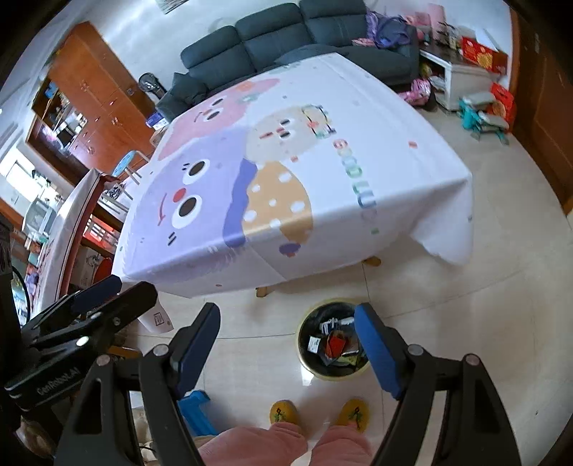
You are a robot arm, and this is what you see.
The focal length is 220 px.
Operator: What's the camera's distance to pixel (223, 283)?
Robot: ~37.7 centimeters
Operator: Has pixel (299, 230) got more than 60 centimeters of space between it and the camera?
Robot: no
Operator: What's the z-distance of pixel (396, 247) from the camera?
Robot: ~83.0 centimeters
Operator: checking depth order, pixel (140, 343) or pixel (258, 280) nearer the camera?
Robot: pixel (258, 280)
